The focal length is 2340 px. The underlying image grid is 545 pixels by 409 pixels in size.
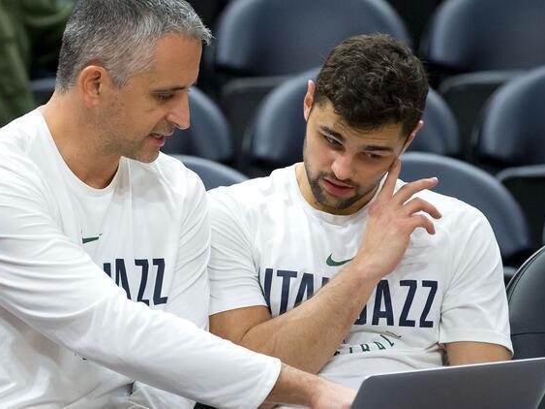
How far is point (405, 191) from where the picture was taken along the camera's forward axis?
4.67 m

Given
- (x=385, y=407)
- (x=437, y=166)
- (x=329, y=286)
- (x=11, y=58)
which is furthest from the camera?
(x=11, y=58)

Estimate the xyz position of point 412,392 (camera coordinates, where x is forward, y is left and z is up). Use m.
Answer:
(3.60, -0.22, -0.29)

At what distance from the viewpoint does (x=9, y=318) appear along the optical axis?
3.98m

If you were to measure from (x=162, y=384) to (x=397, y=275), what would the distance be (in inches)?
37.3

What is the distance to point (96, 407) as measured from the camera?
420 cm

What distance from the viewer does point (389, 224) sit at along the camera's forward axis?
4.59 metres

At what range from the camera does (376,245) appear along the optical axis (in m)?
4.52

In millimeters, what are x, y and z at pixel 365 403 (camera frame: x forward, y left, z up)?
(3568, -142, -303)

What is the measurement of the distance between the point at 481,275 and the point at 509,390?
0.90m

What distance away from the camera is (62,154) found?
4.22 m

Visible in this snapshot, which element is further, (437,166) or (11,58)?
(11,58)

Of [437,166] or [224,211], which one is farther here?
[437,166]

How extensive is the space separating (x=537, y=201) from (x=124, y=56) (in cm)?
287

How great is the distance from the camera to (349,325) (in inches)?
174

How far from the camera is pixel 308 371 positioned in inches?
173

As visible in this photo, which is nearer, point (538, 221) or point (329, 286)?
point (329, 286)

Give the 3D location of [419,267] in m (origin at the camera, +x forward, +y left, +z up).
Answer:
(4.66, -0.29, -0.13)

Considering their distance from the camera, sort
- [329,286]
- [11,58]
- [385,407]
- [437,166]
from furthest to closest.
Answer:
[11,58] → [437,166] → [329,286] → [385,407]

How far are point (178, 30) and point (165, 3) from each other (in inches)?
2.2

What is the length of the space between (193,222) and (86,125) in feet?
1.30

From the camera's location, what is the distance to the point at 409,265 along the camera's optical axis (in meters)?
4.67

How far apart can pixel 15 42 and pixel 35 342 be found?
333 cm
